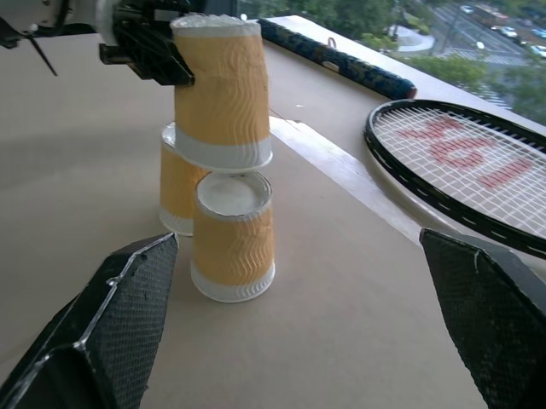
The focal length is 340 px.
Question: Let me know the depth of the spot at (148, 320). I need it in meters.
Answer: Approximately 0.080 meters.

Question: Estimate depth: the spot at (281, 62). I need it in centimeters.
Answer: Approximately 64.7 centimeters.

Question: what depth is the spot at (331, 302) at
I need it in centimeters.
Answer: Approximately 26.1 centimeters.

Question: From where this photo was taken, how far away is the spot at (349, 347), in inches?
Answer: Approximately 9.2 inches.

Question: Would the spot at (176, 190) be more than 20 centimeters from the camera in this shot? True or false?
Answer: True.

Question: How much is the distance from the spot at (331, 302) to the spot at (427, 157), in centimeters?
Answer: Approximately 26.0 centimeters.

